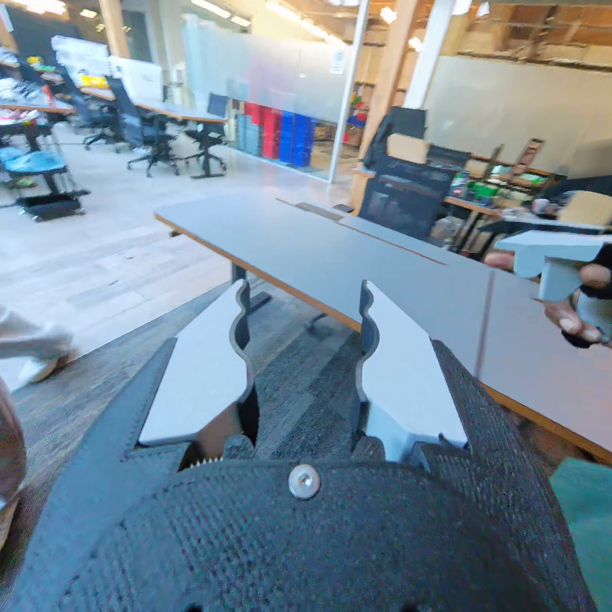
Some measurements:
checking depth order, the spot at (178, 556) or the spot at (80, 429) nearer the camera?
spot at (178, 556)
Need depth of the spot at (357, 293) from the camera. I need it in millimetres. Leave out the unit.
796
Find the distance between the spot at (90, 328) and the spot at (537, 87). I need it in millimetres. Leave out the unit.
4956
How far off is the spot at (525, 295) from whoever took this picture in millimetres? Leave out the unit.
971
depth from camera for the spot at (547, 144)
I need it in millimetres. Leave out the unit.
3138
